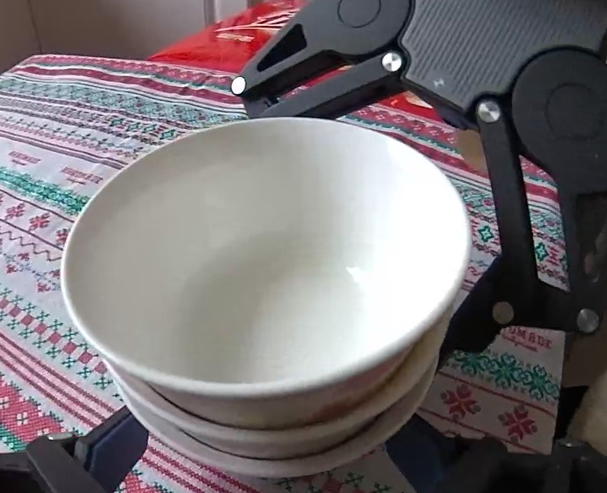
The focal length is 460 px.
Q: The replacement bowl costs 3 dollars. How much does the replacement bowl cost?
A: The replacement bowl costs 3 dollars.
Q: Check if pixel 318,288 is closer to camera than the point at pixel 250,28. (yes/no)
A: yes
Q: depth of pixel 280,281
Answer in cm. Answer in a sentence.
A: I'd say 15.9 cm.
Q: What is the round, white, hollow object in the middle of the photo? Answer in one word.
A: Bowl
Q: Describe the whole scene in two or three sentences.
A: A few pale bowls are stacked on a cloth printed with red, green and white patterns. Black gripper parts with silver pins reach in from the right and the bottom edge. Something shiny and red lies in the background.
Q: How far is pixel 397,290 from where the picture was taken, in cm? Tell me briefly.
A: Around 14.6 cm.
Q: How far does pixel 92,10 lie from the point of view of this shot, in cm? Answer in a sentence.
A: I'd say 90.6 cm.
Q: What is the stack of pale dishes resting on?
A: A patterned cloth
